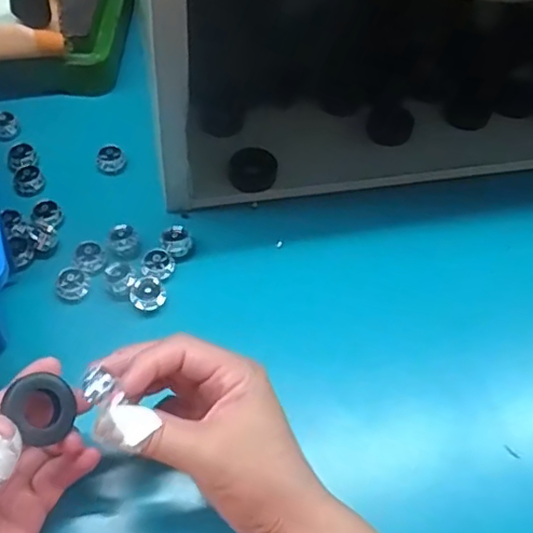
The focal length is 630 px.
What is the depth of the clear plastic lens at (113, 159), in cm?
54.6
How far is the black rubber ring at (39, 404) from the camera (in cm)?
34.0
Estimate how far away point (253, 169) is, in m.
0.50
